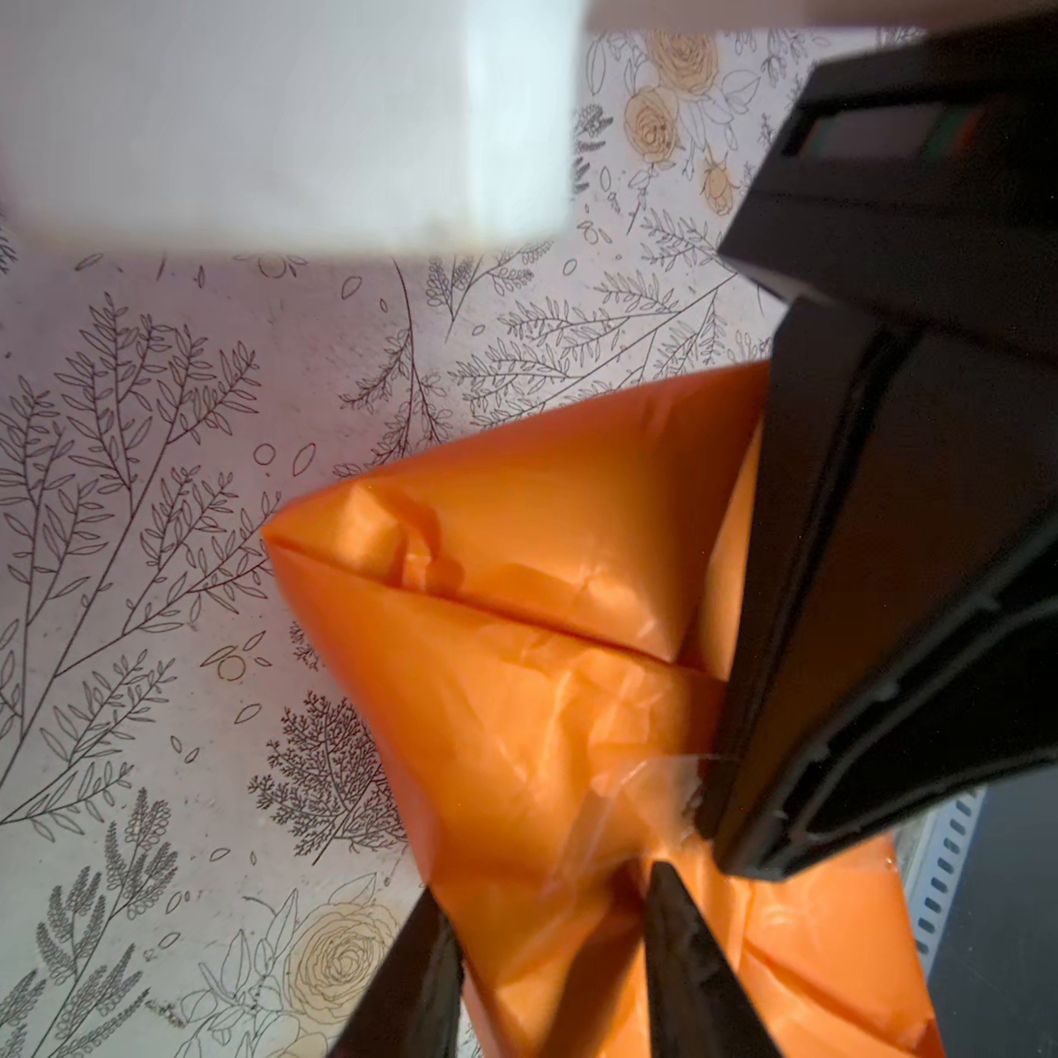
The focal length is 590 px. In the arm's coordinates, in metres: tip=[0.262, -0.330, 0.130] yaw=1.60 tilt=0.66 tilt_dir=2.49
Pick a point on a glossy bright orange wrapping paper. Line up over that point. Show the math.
Glossy bright orange wrapping paper: pixel (508, 582)
Where the gripper would land: (562, 884)
Error right in the image: about -0.015 m
Error up in the image: about 0.046 m
Image right, in the arm's axes = (cos(yaw), sin(yaw)) = (cos(1.60), sin(1.60)) = (-0.029, 1.000)
Image up, in the arm's axes = (-sin(yaw), cos(yaw)) = (-1.000, -0.029)
Move = error right * image right + error up * image up = -0.015 * (-0.029, 1.000) + 0.046 * (-1.000, -0.029) = (-0.046, -0.016) m
Target = tip + move = (0.262, -0.330) + (-0.046, -0.016) = (0.216, -0.346) m
Distance to move = sqrt((-0.046)^2 + (-0.016)^2) = 0.049 m
Lined up to begin with (within 0.02 m)? 0.049 >= 0.02, so no
